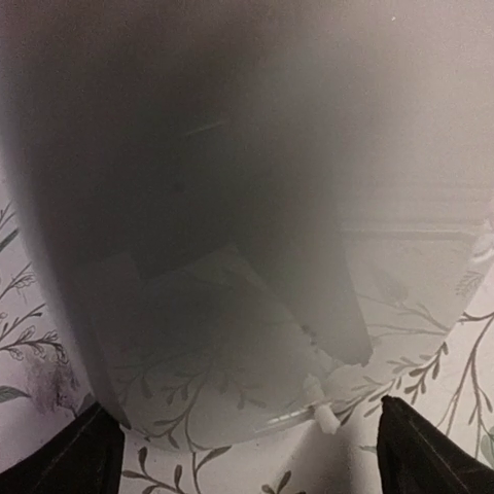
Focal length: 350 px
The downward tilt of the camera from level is 58°.
